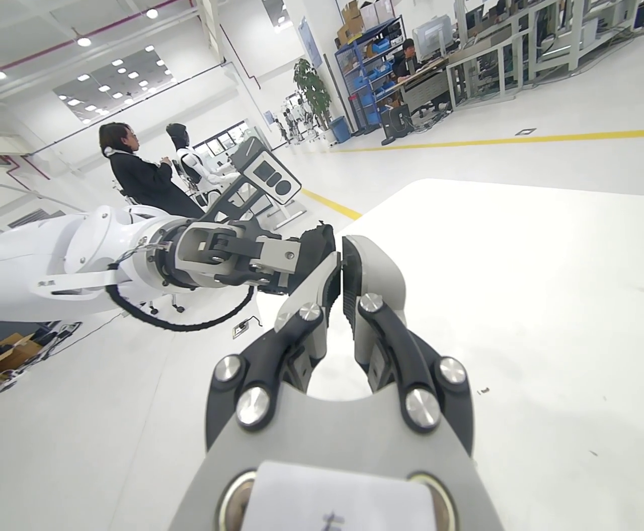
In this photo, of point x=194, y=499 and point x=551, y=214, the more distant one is point x=551, y=214.
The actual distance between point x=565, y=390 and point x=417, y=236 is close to 318 millimetres.
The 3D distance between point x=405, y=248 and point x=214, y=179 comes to 2732 millimetres.
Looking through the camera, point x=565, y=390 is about 209 millimetres away.
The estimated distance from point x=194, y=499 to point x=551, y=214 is 512 millimetres.
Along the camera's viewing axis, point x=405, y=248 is 465 millimetres out.
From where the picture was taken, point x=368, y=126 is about 4767 millimetres away.
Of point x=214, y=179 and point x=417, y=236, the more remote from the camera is point x=214, y=179.
